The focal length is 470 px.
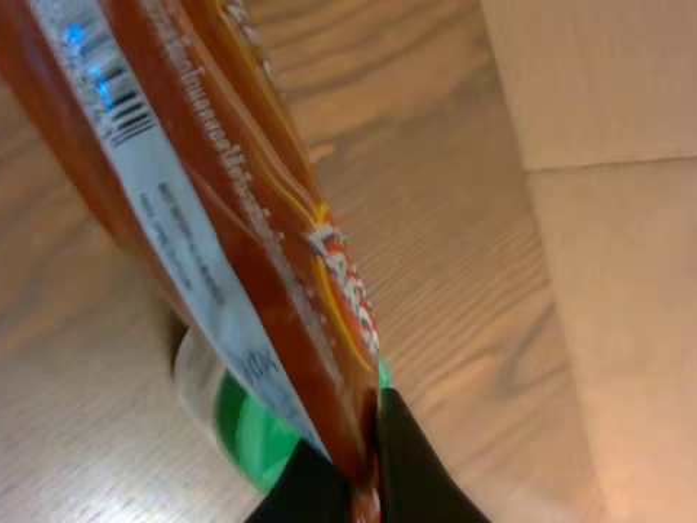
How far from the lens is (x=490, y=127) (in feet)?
1.136

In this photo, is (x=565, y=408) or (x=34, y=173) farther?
(x=565, y=408)

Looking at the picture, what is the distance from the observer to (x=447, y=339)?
0.340m

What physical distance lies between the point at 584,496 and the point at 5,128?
55.7 centimetres

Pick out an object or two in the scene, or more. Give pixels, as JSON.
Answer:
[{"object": "orange-red packet", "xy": [233, 262]}]

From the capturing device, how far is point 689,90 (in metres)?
0.274

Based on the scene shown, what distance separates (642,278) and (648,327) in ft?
0.145

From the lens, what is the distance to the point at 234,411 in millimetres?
157

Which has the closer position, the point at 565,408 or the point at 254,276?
the point at 254,276

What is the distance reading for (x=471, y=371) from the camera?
35.8 centimetres

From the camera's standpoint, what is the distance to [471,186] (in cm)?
33.9

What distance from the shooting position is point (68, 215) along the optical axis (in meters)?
0.197

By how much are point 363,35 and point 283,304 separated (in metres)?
0.246

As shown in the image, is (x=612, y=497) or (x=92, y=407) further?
(x=612, y=497)

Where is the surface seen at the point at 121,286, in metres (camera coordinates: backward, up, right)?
(-0.211, -0.011, -0.102)

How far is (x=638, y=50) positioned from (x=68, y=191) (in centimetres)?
32.0

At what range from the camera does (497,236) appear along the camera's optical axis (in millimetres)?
362

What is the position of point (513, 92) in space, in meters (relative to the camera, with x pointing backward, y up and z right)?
(-0.348, 0.126, 0.123)
